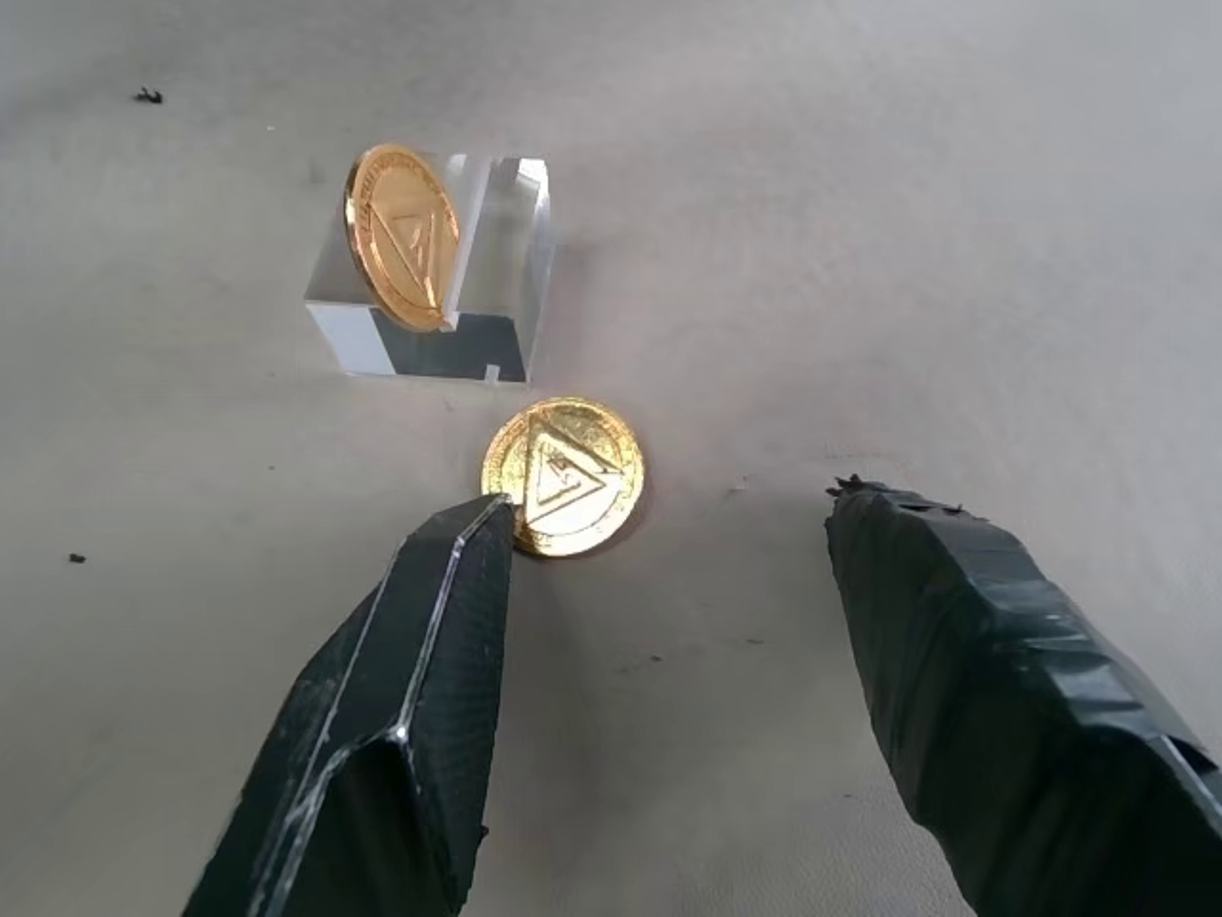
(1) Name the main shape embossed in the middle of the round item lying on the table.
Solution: a triangle
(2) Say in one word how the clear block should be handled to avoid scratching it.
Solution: gently
(3) Planning a pinch grasp on the flat gold coin near (564, 478): how wide is it in centimetres? Answer in JSON.
Solution: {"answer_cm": 1.9}
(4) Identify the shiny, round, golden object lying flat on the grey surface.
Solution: a gold coin
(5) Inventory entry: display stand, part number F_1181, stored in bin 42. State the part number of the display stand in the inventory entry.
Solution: F_1181
